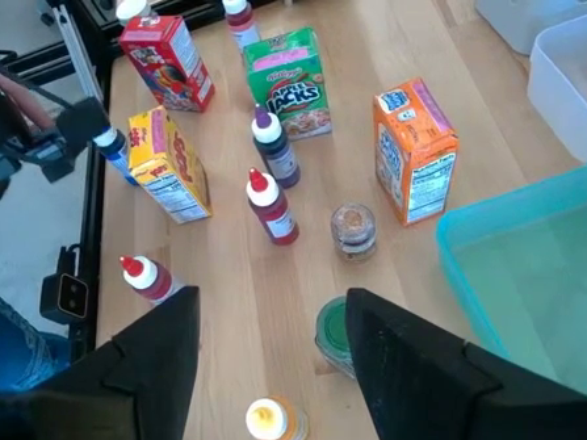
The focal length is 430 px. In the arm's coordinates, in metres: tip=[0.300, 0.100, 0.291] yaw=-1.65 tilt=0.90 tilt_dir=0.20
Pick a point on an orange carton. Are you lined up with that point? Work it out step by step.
Orange carton: pixel (164, 164)
Spot straight below the gripper: (365, 414)
Error right in the picture ≈ -0.148 m
Error up in the picture ≈ 0.214 m
Picture right, in the arm's axes = (cos(yaw), sin(yaw)) = (cos(-1.65), sin(-1.65)) = (-0.079, -0.997)
Picture up, in the arm's axes = (-sin(yaw), cos(yaw)) = (0.997, -0.079)
Move = error right * picture right + error up * picture up = -0.148 * (-0.079, -0.997) + 0.214 * (0.997, -0.079) = (0.225, 0.131) m
Target = tip + move = (0.300, 0.100) + (0.225, 0.131) = (0.525, 0.231) m
Length of the move = sqrt(0.225^2 + 0.131^2) = 0.260 m
Lined up (within 0.02 m)? 0.260 >= 0.02, so no
